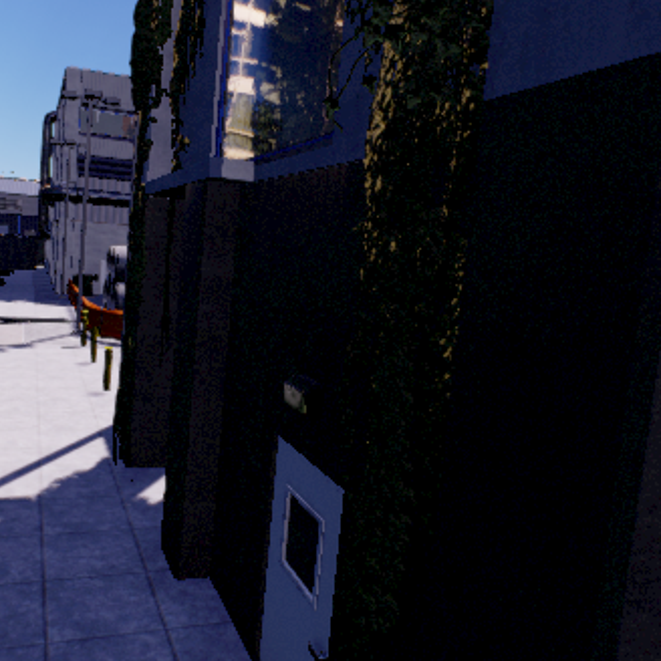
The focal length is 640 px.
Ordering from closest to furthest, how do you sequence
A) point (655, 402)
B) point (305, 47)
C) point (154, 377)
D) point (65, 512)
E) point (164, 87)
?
1. point (655, 402)
2. point (305, 47)
3. point (65, 512)
4. point (164, 87)
5. point (154, 377)

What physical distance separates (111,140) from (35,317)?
18.1 meters

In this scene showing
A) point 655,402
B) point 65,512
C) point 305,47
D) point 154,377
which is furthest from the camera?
point 154,377

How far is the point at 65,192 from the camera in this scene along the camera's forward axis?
40.0 meters

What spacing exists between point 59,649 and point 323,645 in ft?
9.66

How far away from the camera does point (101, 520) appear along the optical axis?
30.5ft

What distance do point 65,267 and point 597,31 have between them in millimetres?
44001

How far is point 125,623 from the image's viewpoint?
6.96 metres

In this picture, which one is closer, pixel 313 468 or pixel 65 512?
pixel 313 468

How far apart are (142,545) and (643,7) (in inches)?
335

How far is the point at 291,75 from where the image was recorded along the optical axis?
6578mm

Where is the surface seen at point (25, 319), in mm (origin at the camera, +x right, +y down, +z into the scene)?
(-14372, -555, 28554)

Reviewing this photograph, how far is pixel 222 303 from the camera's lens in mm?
7722

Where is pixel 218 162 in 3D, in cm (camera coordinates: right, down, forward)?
(-127, -188, 698)

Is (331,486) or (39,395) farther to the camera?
(39,395)

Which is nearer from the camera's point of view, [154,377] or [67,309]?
[154,377]

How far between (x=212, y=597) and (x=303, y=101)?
5.76m

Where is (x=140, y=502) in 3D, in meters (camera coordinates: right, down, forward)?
(-3.10, 2.74, 10.12)

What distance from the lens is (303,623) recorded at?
5726mm

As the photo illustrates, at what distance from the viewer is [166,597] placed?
24.9 ft

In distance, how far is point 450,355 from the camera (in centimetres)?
360

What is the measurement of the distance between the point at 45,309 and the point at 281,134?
29515 millimetres

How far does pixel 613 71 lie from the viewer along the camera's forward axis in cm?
230
